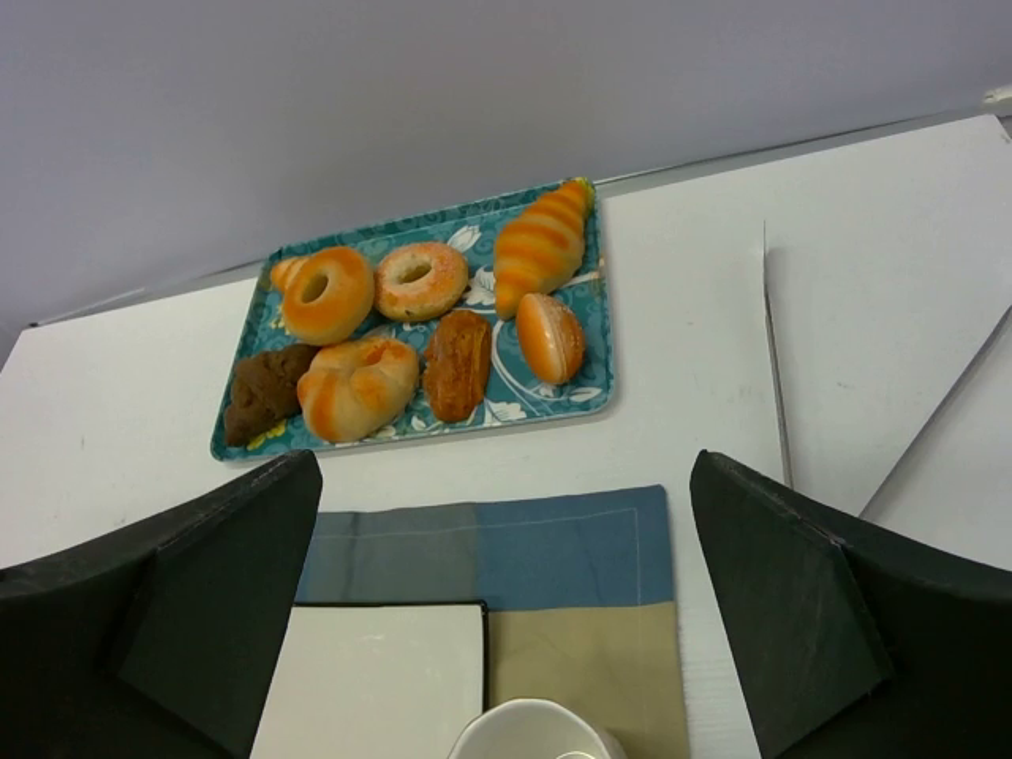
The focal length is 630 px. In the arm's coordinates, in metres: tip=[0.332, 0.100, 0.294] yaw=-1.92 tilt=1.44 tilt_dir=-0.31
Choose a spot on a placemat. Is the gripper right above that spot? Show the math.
Placemat: pixel (571, 570)
Where the gripper would land: (649, 660)
Gap right in the image ≈ -0.045 m
Gap up in the image ≈ 0.059 m
Image right, in the arm's axes = (cos(yaw), sin(yaw)) = (cos(-1.92), sin(-1.92)) = (-0.342, -0.940)
Image up, in the arm's axes = (-sin(yaw), cos(yaw)) = (0.940, -0.342)
Move = gap right × image right + gap up × image up = -0.045 × (-0.342, -0.940) + 0.059 × (0.940, -0.342) = (0.071, 0.022) m
New position = tip + move = (0.332, 0.100) + (0.071, 0.022) = (0.403, 0.122) m
Length of the move = √(0.071² + 0.022²) = 0.074 m
Lined up (within 0.02 m)? 0.074 ≥ 0.02, so no
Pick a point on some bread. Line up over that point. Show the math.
Bread: pixel (356, 388)
Where the gripper would land: (649, 660)
Gap right in the image ≈ -0.206 m
Gap up in the image ≈ 0.210 m
Image right, in the arm's axes = (cos(yaw), sin(yaw)) = (cos(-1.92), sin(-1.92)) = (-0.342, -0.940)
Image up, in the arm's axes = (-sin(yaw), cos(yaw)) = (0.940, -0.342)
Move = gap right × image right + gap up × image up = -0.206 × (-0.342, -0.940) + 0.210 × (0.940, -0.342) = (0.268, 0.122) m
New position = tip + move = (0.332, 0.100) + (0.268, 0.122) = (0.600, 0.222) m
Length of the move = √(0.268² + 0.122²) = 0.294 m
Lined up to begin with (within 0.02 m)? 0.294 ≥ 0.02, so no
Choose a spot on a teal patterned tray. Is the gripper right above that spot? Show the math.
Teal patterned tray: pixel (517, 399)
Where the gripper would land: (649, 660)
Gap right in the image ≈ -0.082 m
Gap up in the image ≈ 0.202 m
Image right, in the arm's axes = (cos(yaw), sin(yaw)) = (cos(-1.92), sin(-1.92)) = (-0.342, -0.940)
Image up, in the arm's axes = (-sin(yaw), cos(yaw)) = (0.940, -0.342)
Move = gap right × image right + gap up × image up = -0.082 × (-0.342, -0.940) + 0.202 × (0.940, -0.342) = (0.218, 0.008) m
New position = tip + move = (0.332, 0.100) + (0.218, 0.008) = (0.550, 0.108) m
Length of the move = √(0.218² + 0.008²) = 0.218 m
Lined up (within 0.02 m)? 0.218 ≥ 0.02, so no
